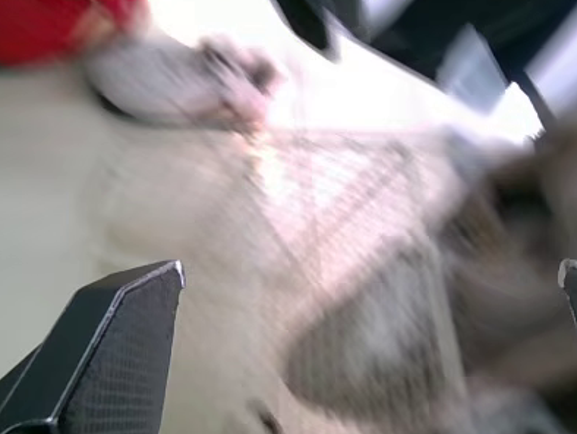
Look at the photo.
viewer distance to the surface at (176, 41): 55.1 cm
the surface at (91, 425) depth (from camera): 6.7 cm
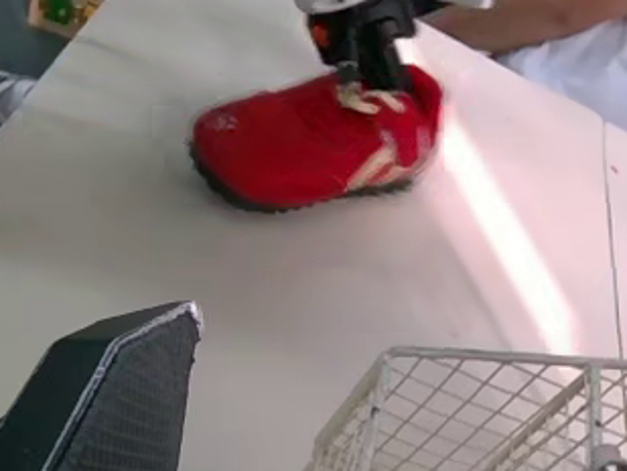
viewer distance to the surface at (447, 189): 51.5 cm
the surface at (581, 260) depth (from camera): 51.8 cm
